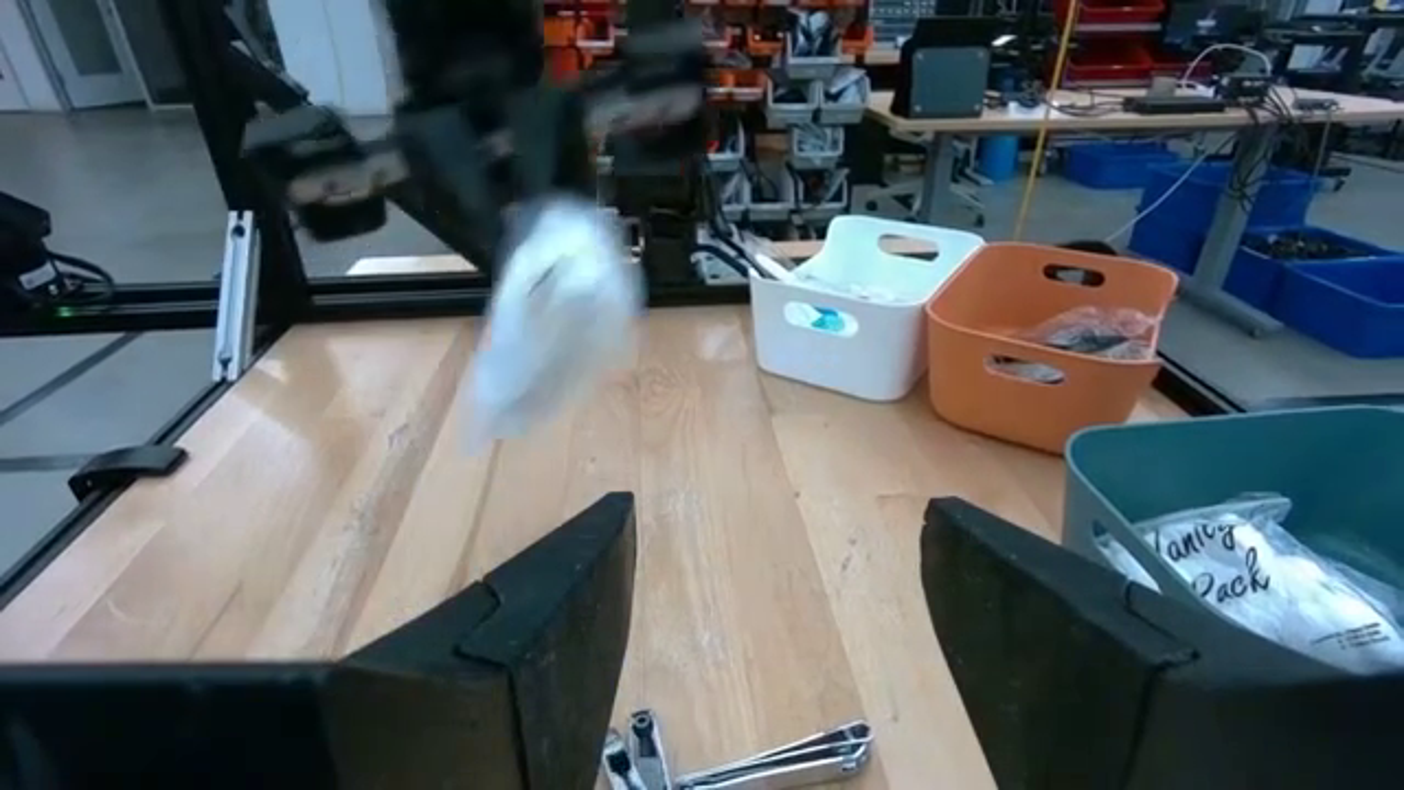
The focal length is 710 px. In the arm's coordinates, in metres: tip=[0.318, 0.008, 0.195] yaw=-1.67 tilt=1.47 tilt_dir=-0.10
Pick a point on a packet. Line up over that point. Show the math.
Packet: pixel (549, 308)
Spot straight below the gripper: below the picture
Error right in the picture ≈ -0.057 m
Error up in the picture ≈ 0.112 m
Picture right, in the arm's axes = (cos(yaw), sin(yaw)) = (cos(-1.67), sin(-1.67)) = (-0.099, -0.995)
Picture up, in the arm's axes = (-sin(yaw), cos(yaw)) = (0.995, -0.099)
Move = error right · picture right + error up · picture up = -0.057 · (-0.099, -0.995) + 0.112 · (0.995, -0.099) = (0.117, 0.046) m
New position = tip + move = (0.318, 0.008) + (0.117, 0.046) = (0.435, 0.054) m
Length of the move = √(0.117² + 0.046²) = 0.126 m
Lined up to begin with (within 0.02 m)? 0.126 ≥ 0.02, so no
